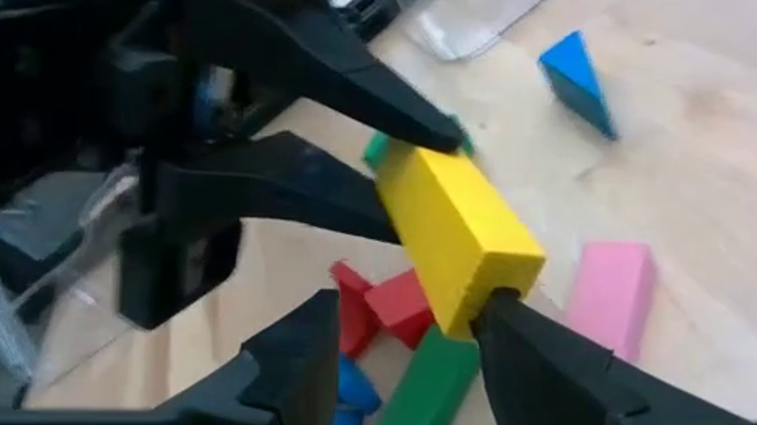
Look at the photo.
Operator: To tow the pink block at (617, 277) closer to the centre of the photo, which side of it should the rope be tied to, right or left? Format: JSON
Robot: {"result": "left"}
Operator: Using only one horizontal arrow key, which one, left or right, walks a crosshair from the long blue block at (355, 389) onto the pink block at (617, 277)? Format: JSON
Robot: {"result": "right"}
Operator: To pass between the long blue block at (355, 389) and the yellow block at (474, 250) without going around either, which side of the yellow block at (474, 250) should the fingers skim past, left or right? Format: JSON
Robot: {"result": "left"}
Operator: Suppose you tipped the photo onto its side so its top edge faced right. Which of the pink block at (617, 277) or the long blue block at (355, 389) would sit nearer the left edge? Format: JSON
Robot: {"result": "the long blue block"}
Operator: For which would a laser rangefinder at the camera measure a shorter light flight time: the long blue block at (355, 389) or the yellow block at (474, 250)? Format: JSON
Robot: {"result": "the yellow block"}
